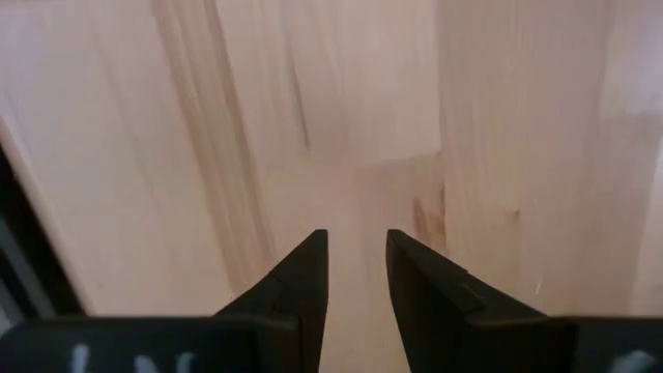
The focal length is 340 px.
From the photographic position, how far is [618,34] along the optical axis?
0.168 m

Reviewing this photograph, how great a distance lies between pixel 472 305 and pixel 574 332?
24 mm

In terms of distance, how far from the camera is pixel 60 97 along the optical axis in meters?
0.130

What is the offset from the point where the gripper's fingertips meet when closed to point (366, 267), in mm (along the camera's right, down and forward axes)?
(9, 25, 71)

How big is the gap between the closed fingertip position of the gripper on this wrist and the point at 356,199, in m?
0.060

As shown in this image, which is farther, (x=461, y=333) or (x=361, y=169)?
(x=361, y=169)

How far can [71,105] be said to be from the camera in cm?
13.2

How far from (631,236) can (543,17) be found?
0.508ft

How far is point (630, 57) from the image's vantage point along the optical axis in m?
0.173

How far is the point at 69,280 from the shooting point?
153mm

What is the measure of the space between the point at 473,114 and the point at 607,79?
0.078 meters

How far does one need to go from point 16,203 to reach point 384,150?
0.161 meters

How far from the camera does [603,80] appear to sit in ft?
0.571

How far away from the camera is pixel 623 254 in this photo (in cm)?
21.6

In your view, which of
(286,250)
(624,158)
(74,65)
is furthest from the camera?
(624,158)

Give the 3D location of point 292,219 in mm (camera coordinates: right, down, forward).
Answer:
(-18, 16, 164)

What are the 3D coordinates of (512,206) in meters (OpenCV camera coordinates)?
(0.102, 0.011, 0.187)

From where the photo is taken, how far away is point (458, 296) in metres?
0.064

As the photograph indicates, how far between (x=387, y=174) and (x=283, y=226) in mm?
58

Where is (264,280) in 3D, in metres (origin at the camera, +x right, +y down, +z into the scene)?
(-0.014, 0.019, 0.069)

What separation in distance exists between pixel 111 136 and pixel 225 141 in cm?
4.6

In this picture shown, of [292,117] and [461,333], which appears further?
[292,117]

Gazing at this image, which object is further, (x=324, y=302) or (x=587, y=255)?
(x=587, y=255)

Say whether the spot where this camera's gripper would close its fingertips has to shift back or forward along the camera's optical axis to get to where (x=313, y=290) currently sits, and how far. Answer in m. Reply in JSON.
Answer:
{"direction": "back", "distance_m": 0.043}

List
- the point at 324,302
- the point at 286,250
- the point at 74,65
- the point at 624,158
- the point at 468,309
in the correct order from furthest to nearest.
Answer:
the point at 624,158 → the point at 286,250 → the point at 74,65 → the point at 324,302 → the point at 468,309

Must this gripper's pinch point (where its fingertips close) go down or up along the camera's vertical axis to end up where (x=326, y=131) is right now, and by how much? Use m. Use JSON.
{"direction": "up", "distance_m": 0.044}

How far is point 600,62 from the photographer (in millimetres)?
171
